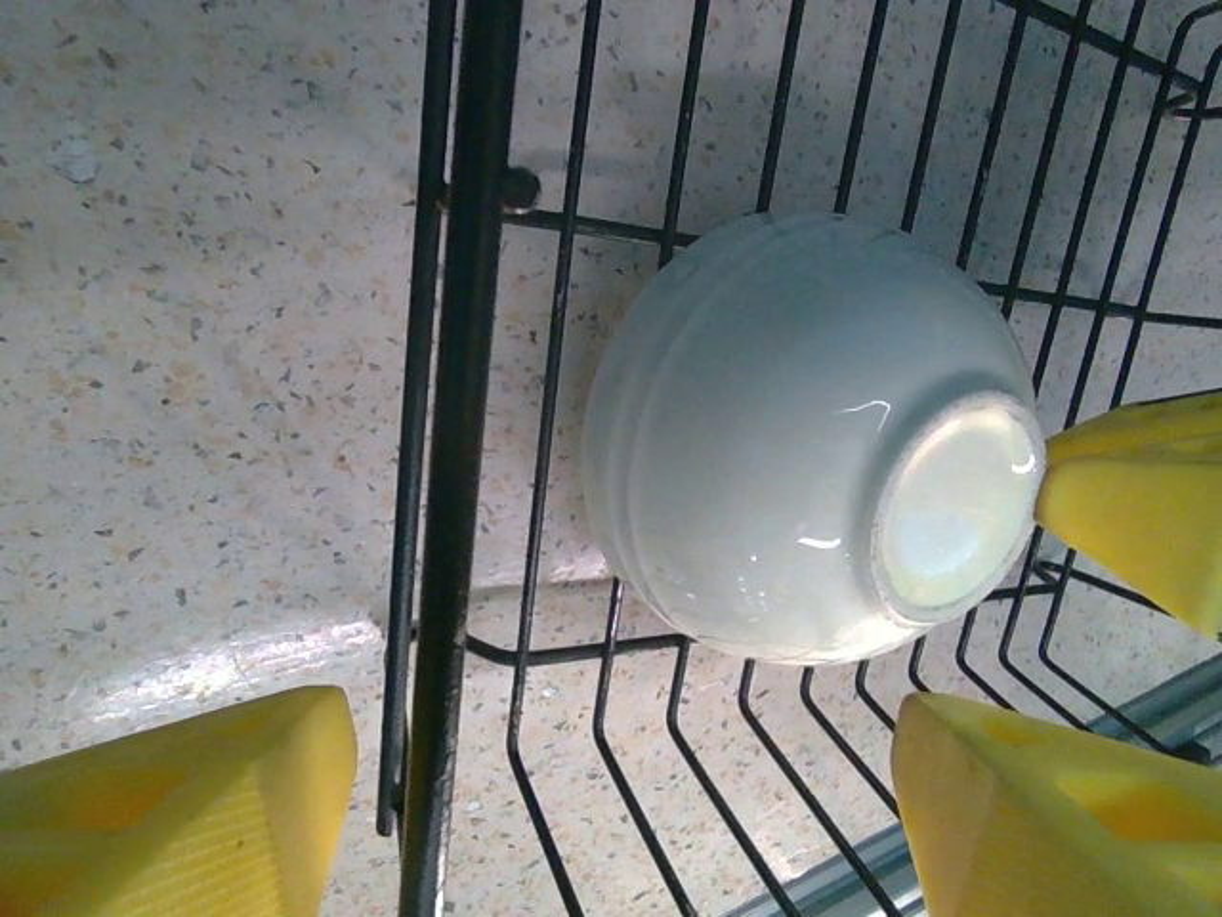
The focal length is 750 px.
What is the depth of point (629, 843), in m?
0.258
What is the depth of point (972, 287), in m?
0.159
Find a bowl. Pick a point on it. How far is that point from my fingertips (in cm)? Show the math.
Where the fingertips would meet: pixel (621, 730), depth ≈ 9.3 cm
Bowl: pixel (804, 421), depth ≈ 13.6 cm
Forward = object depth - fingertip depth = 13.6 - 9.3 = 4.3 cm
Right of the fingertips ≈ 3.4 cm
Down from the fingertips ≈ -4.1 cm
Distance = √(forward² + right² + down²) = √(4.3² + 3.4² + (-4.1)²) = 6.8 cm
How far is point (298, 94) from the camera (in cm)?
15.5
